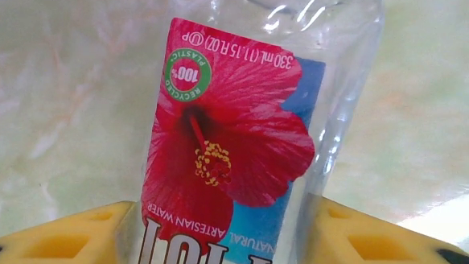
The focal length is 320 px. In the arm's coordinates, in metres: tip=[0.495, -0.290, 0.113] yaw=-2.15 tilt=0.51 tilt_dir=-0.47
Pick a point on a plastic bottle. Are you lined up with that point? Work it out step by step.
Plastic bottle: at (252, 138)
Where the gripper would land: (215, 195)
Offset right in the picture ~ 0.011 m
Offset up in the picture ~ 0.020 m
Picture right, in the arm's axes = (cos(yaw), sin(yaw)) = (cos(-2.15), sin(-2.15)) = (-0.547, -0.837)
Picture up, in the arm's axes = (-sin(yaw), cos(yaw)) = (0.837, -0.547)
Move = offset right * picture right + offset up * picture up = 0.011 * (-0.547, -0.837) + 0.020 * (0.837, -0.547) = (0.011, -0.020) m
Goal = tip + move = (0.495, -0.290) + (0.011, -0.020) = (0.506, -0.310) m
Length of the move = sqrt(0.011**2 + (-0.020)**2) = 0.023 m
Lined up (within 0.02 m)? 0.023 >= 0.02, so no
